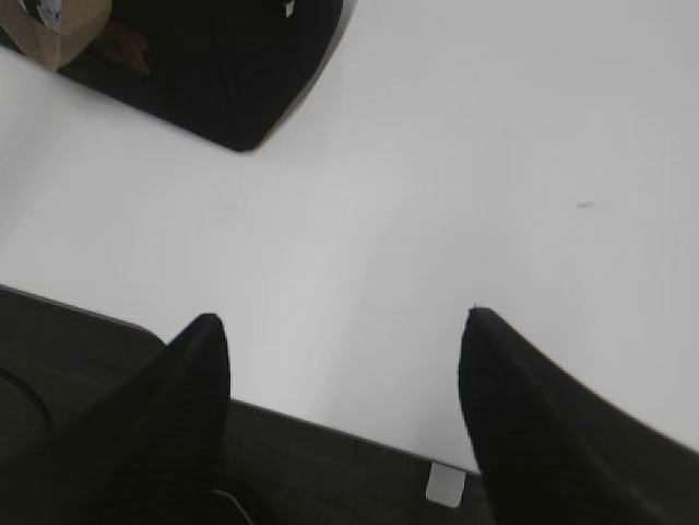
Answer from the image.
Q: sideways move needed to align with the bag at (61, 41)?
A: 15.6 cm left
Q: Tell me the along-axis distance from the gripper's tips to the bag at (61, 41).
A: 22.9 cm
Q: What up/down adjustment of the end effector, in its own frame, centers it on the bag at (61, 41)?
A: 5.1 cm up
